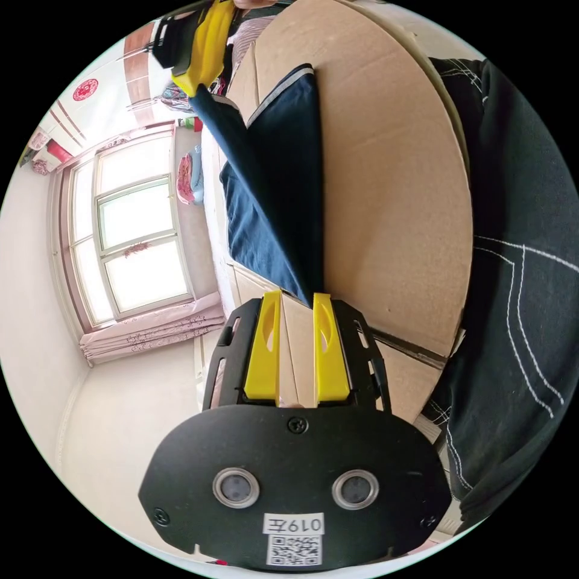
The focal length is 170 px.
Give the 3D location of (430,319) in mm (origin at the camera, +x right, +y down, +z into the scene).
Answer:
(133, 25, 130)

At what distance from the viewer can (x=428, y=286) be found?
0.125 meters

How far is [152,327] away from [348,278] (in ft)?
11.276

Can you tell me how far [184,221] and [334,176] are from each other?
292.5 centimetres

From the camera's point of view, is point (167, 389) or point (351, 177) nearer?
point (351, 177)

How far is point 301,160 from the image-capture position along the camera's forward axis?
0.579 feet

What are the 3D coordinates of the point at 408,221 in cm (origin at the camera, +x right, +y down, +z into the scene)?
(10.4, -6.6, 12.4)

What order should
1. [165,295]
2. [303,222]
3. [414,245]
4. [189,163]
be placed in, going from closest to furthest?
[414,245] < [303,222] < [189,163] < [165,295]

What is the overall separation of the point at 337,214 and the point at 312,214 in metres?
0.033

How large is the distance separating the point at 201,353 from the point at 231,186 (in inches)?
107.26

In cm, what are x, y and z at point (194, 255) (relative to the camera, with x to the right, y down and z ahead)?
(-162.5, -64.2, 252.7)

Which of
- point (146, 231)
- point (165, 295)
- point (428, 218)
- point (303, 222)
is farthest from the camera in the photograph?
point (165, 295)

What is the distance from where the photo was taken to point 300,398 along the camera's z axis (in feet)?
1.559

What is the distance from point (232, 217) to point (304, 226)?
0.295 metres

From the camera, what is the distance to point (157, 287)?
100.21 inches

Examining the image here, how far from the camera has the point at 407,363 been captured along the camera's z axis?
0.154m

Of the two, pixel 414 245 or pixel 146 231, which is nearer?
pixel 414 245

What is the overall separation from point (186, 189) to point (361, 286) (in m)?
2.663

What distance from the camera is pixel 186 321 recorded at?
2.673 metres

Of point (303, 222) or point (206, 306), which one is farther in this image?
point (206, 306)

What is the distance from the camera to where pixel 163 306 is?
2641 mm

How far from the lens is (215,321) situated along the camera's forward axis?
2.857 metres

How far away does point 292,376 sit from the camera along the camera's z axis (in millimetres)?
468
